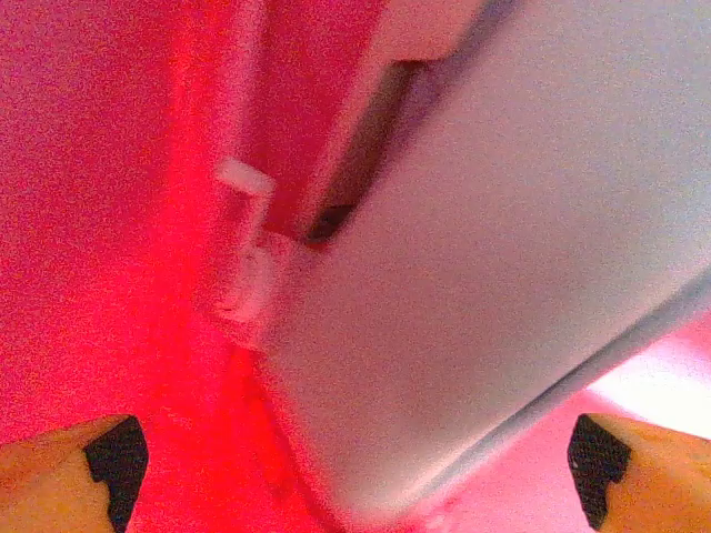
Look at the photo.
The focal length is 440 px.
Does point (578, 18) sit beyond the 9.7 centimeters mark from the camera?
no

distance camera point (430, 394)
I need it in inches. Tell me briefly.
The camera sees point (430, 394) at a depth of 3.6 inches.

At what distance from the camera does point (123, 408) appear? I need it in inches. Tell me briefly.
In this image, the depth of point (123, 408) is roughly 8.7 inches.

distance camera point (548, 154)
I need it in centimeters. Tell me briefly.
Point (548, 154) appears at a camera distance of 7.5 centimeters.

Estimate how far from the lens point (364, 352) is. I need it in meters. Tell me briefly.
Relative to the camera, point (364, 352) sits at a depth of 0.101 meters.

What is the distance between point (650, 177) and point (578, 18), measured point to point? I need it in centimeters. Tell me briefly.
Measured point to point, point (650, 177) and point (578, 18) are 2.8 centimeters apart.

